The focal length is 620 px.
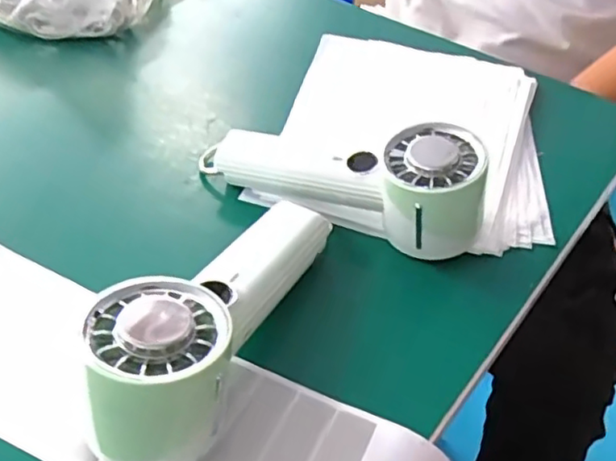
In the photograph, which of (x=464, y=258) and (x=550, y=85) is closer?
(x=464, y=258)

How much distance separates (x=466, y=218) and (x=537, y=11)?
1.528 feet

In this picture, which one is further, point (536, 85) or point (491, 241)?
point (536, 85)

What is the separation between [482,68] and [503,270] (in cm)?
25.7

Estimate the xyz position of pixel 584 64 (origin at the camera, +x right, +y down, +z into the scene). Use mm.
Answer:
(328, -196, 729)

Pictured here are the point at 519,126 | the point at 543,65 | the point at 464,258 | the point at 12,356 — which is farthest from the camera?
the point at 543,65

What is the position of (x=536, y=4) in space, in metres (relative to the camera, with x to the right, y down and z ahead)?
(0.265, -0.262, 0.714)

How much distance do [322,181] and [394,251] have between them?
63mm

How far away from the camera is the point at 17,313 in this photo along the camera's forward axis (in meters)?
0.332

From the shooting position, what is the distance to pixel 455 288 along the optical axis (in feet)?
1.237

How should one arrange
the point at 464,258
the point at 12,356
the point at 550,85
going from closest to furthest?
1. the point at 12,356
2. the point at 464,258
3. the point at 550,85

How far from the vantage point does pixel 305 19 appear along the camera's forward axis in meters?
0.673

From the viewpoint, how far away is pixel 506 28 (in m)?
0.734

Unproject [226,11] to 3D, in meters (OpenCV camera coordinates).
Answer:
(-0.082, -0.221, 0.621)

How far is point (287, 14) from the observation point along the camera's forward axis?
2.185ft

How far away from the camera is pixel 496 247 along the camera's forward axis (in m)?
0.397

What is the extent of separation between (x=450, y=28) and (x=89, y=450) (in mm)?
666

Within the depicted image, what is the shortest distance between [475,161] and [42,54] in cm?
41.5

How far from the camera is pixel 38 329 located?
328 mm

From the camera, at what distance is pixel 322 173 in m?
0.387

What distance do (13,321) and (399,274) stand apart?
0.725ft

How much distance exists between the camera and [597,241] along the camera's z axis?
703 millimetres
